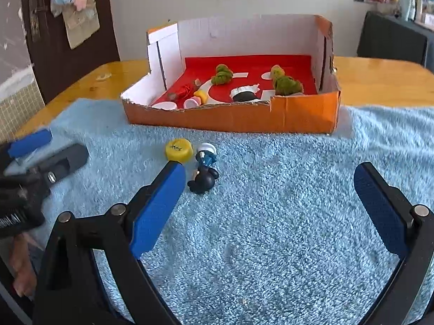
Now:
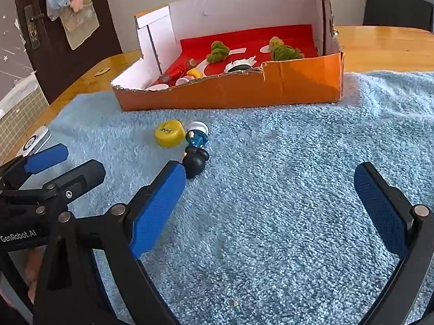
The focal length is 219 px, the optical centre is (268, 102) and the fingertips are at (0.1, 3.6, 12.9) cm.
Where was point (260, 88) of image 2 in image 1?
[265, 118]
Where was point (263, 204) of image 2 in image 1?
[267, 219]
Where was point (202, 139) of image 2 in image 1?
[211, 159]
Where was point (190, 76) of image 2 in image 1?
[198, 98]
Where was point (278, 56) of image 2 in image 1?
[279, 86]
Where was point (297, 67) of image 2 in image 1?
[300, 102]
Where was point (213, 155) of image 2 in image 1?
[221, 174]
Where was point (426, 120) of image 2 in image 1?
[408, 153]
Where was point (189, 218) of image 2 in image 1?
[201, 228]
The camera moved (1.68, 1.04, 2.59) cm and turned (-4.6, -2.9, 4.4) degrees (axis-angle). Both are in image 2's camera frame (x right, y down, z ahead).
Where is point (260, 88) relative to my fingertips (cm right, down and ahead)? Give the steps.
Same point in image 1: (265, 118)
Lens distortion: small
With the camera's turn undone = (265, 118) rotated by (4.6, 2.9, -4.4) degrees = (277, 100)
Disparity in x = 277 - 260 = 17 px
Pixels from centre = 277 - 268 = 9 px
Depth = (focal length · move right - pixels from centre · move ahead) / disparity = (219 · 1.68 - 9 · 2.59) / 17 = (367.92 - 23.31) / 17 = 344.61 / 17 = 20.3 cm
Right of the camera = (x - centre x) · depth / focal length = (260 - 268) · 20.3 / 219 = -0.7 cm
Down from the camera = (y - centre y) · depth / focal length = (88 - 102) · 20.3 / 219 = -1.3 cm
From the fingertips = (right, down, depth) - fingertips = (-0.7, -1.3, 20.3) - (0.1, 3.6, 12.9) = (-0.8, -4.9, 7.4) cm
Between the fingers? no
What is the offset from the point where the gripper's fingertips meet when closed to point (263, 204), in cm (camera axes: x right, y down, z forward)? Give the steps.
Same point in image 1: (267, 219)
Lens distortion: large, but it mostly cancels out here
With the camera's turn undone = (267, 219) rotated by (4.6, 2.9, -4.4) degrees = (286, 197)
Disparity in x = 286 - 263 = 23 px
Pixels from centre = 286 - 268 = 18 px
Depth = (focal length · move right - pixels from centre · move ahead) / disparity = (219 · 1.68 - 18 · 2.59) / 23 = (367.92 - 46.62) / 23 = 321.3 / 23 = 14.0 cm
Right of the camera ≈ -0.3 cm
Down from the camera ≈ 7.0 cm
From the fingertips = (right, down, depth) - fingertips = (-0.3, 7.0, 14.0) - (0.1, 3.6, 12.9) = (-0.4, 3.4, 1.1) cm
Between the fingers? no
